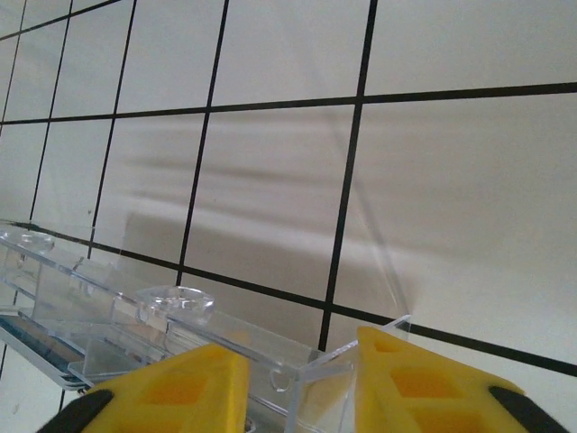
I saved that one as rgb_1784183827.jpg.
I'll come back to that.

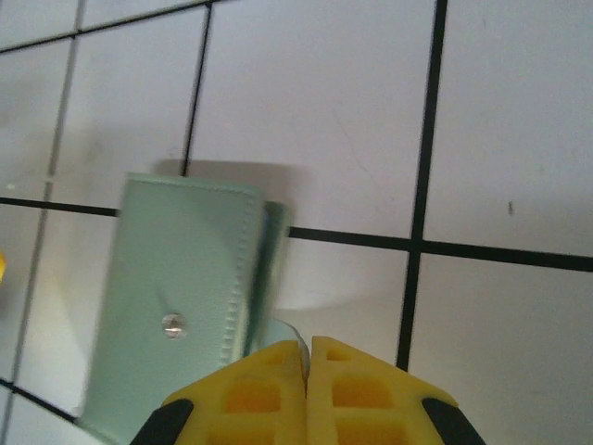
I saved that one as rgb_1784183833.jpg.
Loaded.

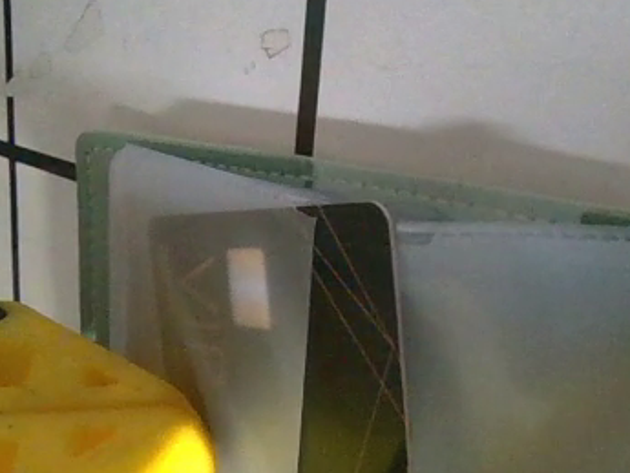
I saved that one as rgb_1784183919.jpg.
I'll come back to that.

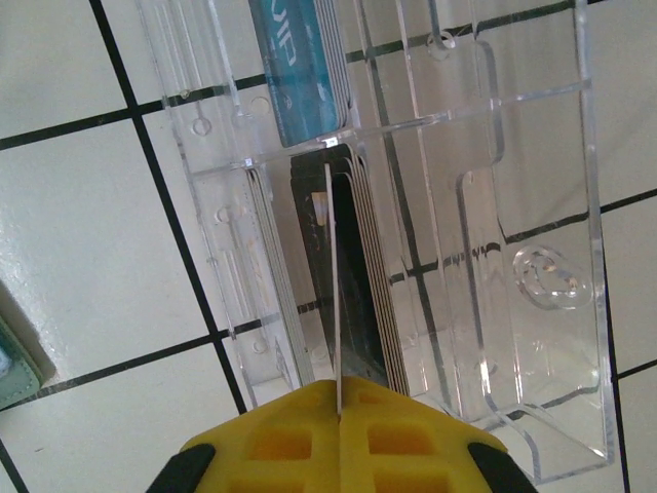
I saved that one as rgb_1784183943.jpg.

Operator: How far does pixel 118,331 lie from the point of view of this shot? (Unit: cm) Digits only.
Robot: 17.3
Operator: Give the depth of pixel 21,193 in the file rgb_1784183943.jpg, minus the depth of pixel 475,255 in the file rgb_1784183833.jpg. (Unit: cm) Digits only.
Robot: 5.2
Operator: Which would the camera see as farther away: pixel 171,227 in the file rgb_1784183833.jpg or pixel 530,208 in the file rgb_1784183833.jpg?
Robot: pixel 171,227 in the file rgb_1784183833.jpg
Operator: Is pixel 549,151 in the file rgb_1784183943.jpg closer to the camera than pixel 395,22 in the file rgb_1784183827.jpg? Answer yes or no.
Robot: No.
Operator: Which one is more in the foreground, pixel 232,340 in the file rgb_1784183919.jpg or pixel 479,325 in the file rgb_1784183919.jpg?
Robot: pixel 479,325 in the file rgb_1784183919.jpg
